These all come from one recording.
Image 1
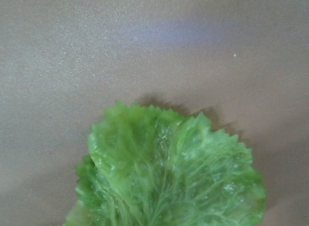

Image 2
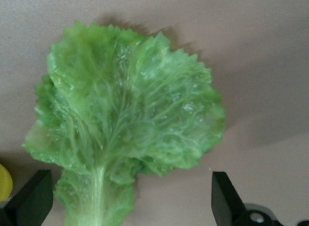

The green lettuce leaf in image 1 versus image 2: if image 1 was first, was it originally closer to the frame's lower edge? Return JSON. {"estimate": "yes"}
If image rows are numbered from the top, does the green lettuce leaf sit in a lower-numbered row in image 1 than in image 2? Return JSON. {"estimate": "no"}
